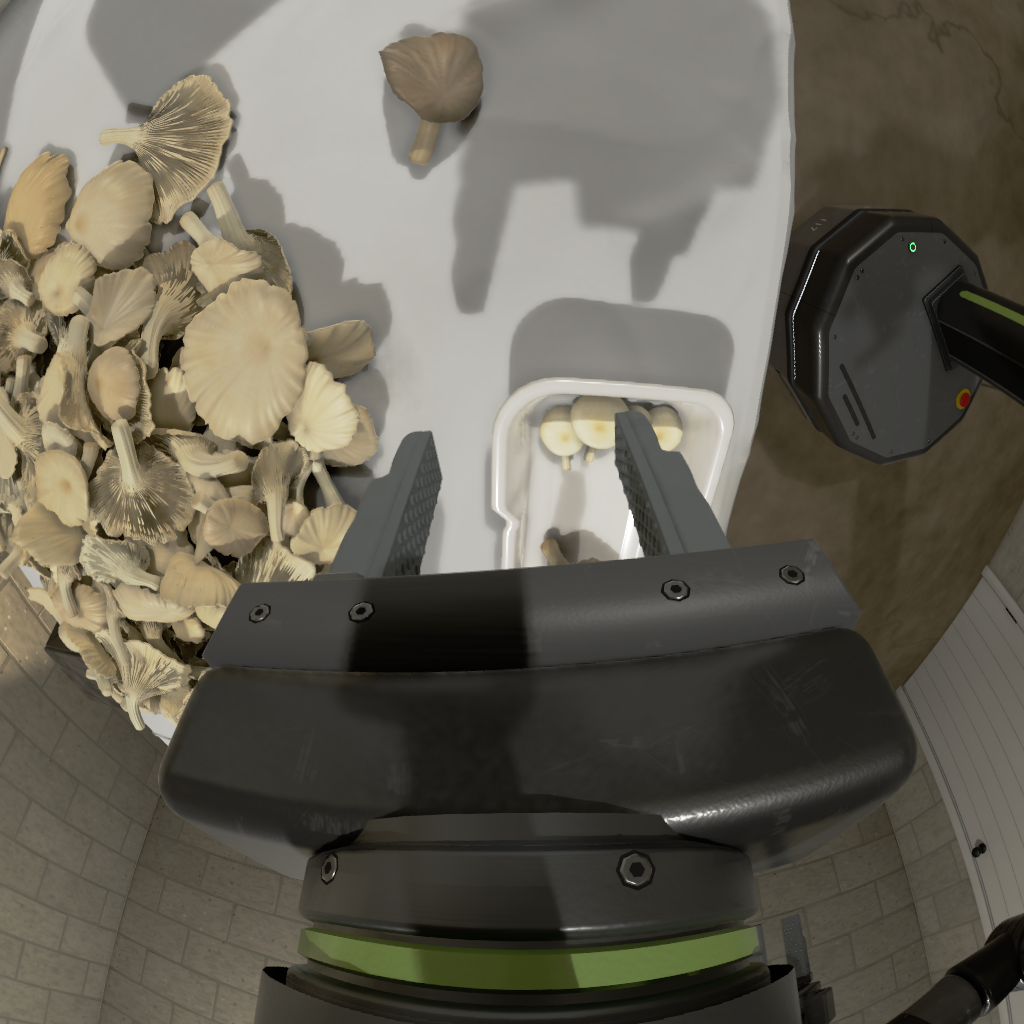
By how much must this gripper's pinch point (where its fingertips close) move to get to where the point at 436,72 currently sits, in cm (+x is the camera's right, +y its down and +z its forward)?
(-3.2, -13.6, -4.4)

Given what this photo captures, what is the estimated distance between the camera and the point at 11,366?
0.481 ft

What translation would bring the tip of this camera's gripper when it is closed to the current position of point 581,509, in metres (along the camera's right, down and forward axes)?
(0.032, 0.021, 0.087)

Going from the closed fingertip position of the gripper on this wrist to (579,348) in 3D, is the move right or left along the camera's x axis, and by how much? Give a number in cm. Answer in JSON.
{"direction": "right", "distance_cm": 2.5}

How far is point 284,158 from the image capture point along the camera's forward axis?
14.7cm

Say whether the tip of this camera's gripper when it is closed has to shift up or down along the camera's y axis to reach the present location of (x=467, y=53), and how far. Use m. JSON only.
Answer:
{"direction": "up", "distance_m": 0.147}

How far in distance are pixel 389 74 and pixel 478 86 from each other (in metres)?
0.04

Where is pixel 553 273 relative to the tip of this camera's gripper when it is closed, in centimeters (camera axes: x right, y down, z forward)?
(1.3, -7.7, 1.9)

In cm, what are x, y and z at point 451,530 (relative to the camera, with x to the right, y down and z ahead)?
(-3.4, 1.0, 26.3)

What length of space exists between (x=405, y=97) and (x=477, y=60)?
36 mm

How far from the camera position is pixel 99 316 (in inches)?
5.64

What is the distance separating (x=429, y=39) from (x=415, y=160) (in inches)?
2.10

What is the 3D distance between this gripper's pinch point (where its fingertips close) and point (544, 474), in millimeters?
75

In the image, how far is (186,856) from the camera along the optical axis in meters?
1.59

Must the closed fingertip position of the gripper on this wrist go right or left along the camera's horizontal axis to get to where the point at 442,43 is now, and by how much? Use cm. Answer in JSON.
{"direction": "left", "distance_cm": 3.0}

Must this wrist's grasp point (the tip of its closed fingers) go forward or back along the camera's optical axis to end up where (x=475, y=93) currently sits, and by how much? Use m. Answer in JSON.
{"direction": "back", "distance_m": 0.034}

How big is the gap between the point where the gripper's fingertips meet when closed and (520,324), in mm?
67

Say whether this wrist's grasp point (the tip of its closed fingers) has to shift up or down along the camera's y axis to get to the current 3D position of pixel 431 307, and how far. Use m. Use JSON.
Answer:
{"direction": "up", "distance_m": 0.065}

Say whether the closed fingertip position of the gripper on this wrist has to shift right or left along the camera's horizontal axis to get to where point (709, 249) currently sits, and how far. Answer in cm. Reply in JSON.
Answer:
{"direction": "right", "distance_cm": 7.9}

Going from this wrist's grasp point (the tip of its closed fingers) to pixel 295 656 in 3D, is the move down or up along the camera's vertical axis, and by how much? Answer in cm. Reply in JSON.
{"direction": "down", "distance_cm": 4.6}
